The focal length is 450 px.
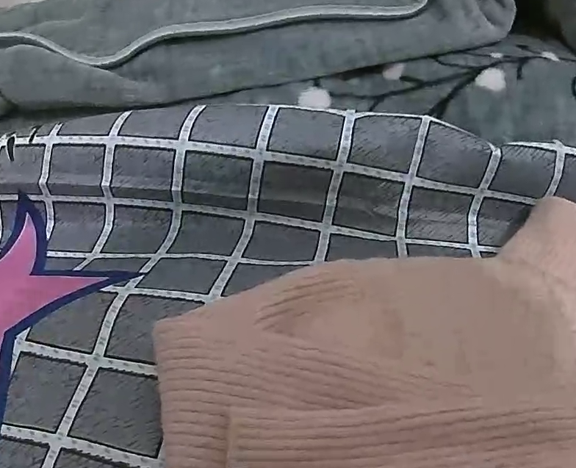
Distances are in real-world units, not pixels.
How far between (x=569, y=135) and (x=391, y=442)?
8.83 inches

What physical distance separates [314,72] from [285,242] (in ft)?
0.379

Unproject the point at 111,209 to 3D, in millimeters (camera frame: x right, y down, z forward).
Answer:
(-104, -20, 254)

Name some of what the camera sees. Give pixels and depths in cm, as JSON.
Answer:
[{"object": "grey checked bedcover", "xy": [317, 184], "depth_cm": 24.7}, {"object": "rumpled grey blanket", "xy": [280, 23], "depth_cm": 27.6}, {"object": "pink ribbed garment", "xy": [463, 383], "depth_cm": 13.9}]

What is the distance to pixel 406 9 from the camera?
27.3 cm

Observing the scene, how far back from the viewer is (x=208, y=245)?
0.796ft

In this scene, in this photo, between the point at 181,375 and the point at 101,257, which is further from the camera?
the point at 101,257

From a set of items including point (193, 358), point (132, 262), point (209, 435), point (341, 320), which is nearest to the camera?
point (209, 435)

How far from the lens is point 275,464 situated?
10.5 cm

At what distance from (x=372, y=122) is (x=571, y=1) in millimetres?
179

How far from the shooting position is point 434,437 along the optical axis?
106 millimetres

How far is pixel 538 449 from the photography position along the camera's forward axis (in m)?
0.099

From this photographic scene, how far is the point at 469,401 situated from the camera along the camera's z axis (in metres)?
0.114

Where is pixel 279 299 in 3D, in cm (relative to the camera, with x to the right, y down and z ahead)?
(-0.3, 2.5, 17.4)

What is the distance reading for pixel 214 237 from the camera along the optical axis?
0.815ft

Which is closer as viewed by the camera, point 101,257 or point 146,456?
point 146,456

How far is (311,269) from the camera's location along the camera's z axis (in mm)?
191

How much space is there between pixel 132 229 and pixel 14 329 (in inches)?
3.58
